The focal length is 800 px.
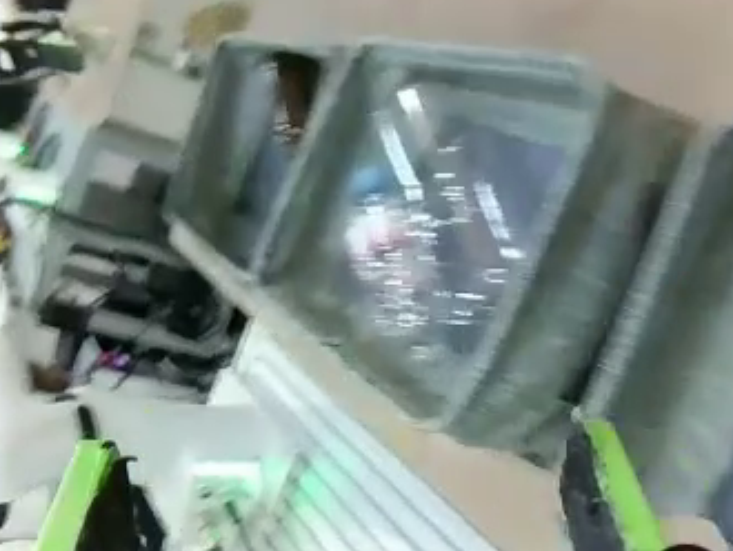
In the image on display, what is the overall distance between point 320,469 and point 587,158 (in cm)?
60.4

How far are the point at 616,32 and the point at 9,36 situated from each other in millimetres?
437

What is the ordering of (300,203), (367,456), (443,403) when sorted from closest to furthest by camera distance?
(443,403)
(300,203)
(367,456)

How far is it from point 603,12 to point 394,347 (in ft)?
0.927

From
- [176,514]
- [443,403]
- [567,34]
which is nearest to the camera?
[443,403]

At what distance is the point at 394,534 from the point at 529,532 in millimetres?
323

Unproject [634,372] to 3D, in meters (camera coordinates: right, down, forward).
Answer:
(0.127, 0.047, 0.369)

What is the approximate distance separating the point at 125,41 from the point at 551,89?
6.136ft

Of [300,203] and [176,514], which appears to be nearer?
[300,203]

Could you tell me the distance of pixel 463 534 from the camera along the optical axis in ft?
2.335

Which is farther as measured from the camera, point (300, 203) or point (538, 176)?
point (300, 203)

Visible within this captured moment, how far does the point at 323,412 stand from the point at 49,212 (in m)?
1.500

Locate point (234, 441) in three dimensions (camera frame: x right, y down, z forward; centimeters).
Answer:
(-16.3, 20.7, 98.2)

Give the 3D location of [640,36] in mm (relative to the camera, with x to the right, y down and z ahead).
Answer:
(184, -157, 501)

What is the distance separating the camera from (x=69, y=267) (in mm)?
2450

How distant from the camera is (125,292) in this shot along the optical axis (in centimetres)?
248.7

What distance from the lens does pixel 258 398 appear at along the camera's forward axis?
41.31 inches

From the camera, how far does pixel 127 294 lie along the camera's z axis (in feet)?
8.161

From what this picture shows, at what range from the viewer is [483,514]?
520mm

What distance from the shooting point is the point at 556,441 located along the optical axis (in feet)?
1.498

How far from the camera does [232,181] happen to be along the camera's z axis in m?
0.911

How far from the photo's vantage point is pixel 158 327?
239.5 cm

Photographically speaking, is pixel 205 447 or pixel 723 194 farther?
pixel 205 447
